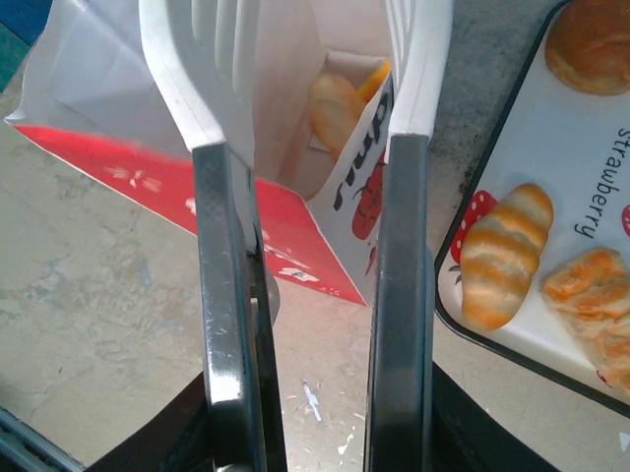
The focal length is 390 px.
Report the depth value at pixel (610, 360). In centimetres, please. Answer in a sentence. That's 27.2cm.
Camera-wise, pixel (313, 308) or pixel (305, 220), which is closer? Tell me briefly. Should be pixel (305, 220).
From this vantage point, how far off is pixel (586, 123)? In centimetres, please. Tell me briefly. Somewhere near 35.1cm.
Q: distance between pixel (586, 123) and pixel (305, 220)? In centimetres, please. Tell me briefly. ~35.3cm
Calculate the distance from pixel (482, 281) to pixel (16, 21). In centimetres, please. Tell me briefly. Roughly 70.1cm in a straight line.
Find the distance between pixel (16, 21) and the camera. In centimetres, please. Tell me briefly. Looks like 54.8cm.
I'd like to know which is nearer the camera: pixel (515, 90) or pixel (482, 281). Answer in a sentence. Pixel (482, 281) is closer.
